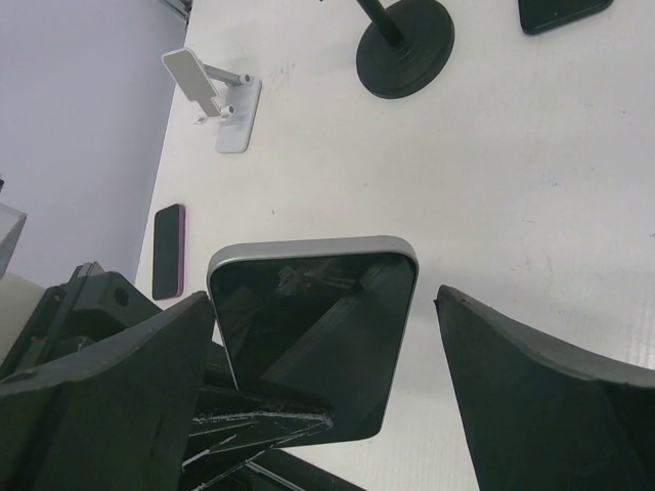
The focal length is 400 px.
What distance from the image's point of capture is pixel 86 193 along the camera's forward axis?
2.211 feet

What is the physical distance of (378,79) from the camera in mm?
441

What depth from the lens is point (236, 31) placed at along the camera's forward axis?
0.63 metres

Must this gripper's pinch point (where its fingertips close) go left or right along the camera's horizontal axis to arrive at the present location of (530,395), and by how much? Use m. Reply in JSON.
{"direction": "right", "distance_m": 0.043}

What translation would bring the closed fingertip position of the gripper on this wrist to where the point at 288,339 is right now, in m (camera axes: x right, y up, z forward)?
(-0.014, -0.017, 0.006)

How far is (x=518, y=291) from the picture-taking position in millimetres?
334

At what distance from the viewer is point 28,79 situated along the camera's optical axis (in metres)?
0.59

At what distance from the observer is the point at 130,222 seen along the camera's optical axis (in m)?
0.74

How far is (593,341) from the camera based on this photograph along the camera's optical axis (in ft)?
0.98

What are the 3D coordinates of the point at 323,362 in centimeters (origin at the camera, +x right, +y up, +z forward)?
(-0.2, -4.7, 16.8)

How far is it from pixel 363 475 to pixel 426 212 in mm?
263

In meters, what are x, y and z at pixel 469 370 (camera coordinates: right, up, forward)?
(0.041, -0.035, 0.116)

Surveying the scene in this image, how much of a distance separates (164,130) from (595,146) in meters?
0.72

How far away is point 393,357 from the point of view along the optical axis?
17.1cm

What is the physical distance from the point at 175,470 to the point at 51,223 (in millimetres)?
668

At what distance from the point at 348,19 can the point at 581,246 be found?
384 millimetres

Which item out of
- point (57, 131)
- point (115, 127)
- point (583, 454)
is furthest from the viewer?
point (115, 127)

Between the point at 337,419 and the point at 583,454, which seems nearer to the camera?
the point at 583,454

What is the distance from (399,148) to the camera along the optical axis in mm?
424

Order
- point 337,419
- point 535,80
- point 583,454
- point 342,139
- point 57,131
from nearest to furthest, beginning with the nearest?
point 583,454 < point 337,419 < point 535,80 < point 342,139 < point 57,131

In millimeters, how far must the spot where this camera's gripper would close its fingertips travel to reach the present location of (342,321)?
12

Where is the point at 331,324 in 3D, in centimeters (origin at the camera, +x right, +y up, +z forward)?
(0.1, -2.8, 15.2)

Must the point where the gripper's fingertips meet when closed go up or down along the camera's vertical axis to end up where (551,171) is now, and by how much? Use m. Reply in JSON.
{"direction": "up", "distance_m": 0.085}

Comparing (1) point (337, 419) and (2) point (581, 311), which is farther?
(2) point (581, 311)

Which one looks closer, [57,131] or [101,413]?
[101,413]

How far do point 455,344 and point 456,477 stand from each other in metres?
0.27

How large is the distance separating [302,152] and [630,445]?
0.48 metres
